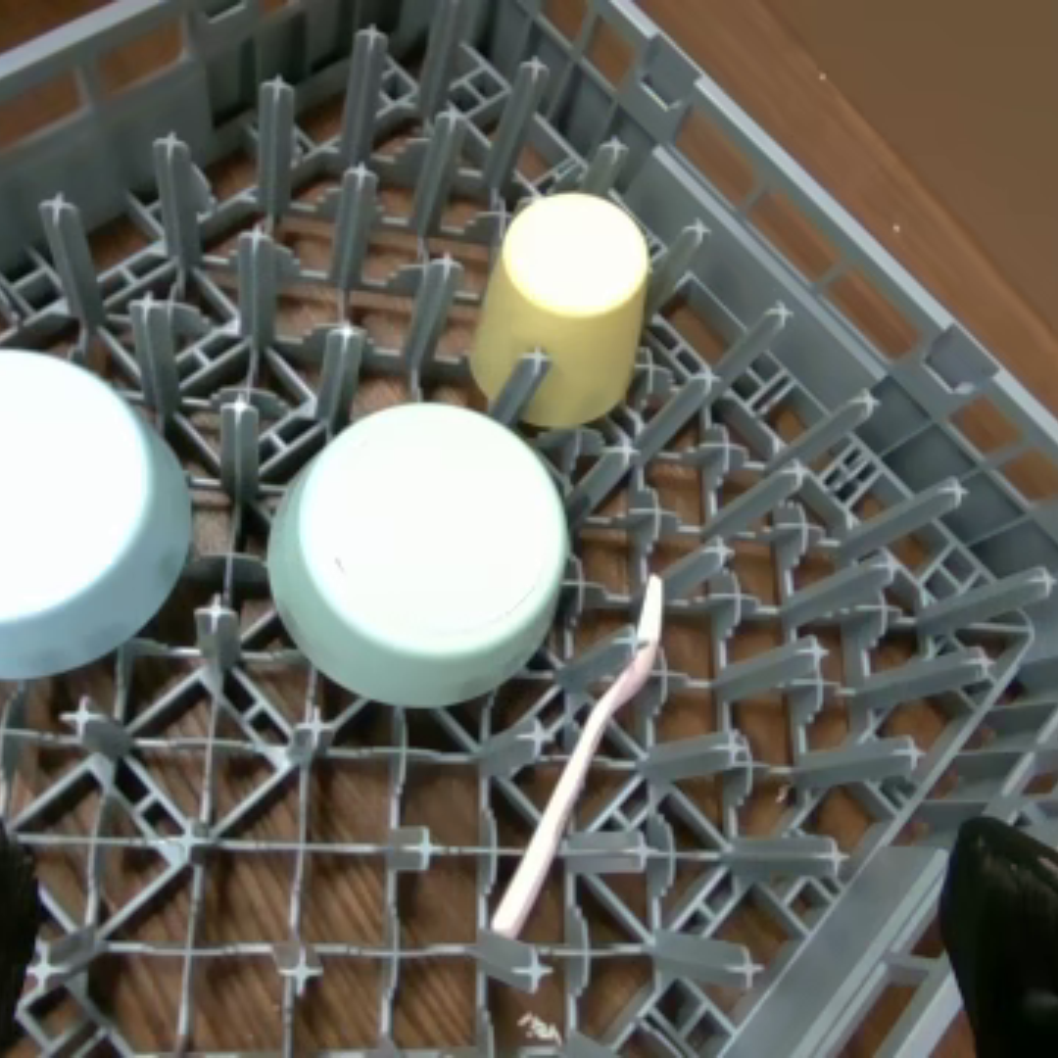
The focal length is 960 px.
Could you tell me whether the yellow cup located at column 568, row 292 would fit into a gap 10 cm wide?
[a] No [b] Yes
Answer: b
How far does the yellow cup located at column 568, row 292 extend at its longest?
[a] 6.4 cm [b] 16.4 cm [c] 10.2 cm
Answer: c
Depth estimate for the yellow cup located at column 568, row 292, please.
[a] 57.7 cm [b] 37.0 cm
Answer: b
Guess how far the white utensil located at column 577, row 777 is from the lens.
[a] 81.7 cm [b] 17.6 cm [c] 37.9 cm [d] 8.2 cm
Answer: c
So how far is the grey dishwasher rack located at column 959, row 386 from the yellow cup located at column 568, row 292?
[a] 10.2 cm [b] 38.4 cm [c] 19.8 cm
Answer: c
